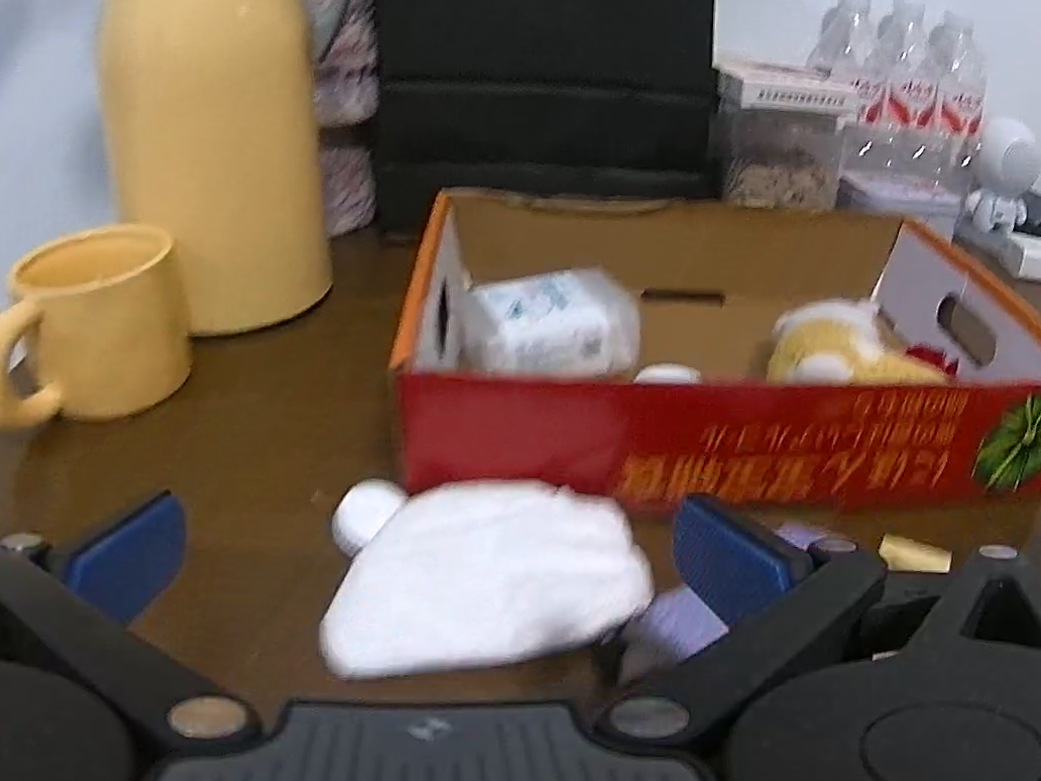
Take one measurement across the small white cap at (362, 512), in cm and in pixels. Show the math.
Physical size ≈ 3.2 cm
Opposite edges: (335, 541), (390, 482)
Apparent size = √((390 − 335)² + (541 − 482)²) = 81 px
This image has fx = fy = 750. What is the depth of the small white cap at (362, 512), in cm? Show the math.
Depth = focal length × physical size ÷ apparent size = 750 × 3.2 ÷ 81 = 29.6 cm
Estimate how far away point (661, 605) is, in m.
0.189
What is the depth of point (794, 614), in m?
0.075
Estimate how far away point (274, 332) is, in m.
0.454
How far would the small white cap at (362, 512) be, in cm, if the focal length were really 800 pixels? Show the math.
Depth = focal length × physical size ÷ apparent size = 800 × 3.2 ÷ 81 = 31.6 cm
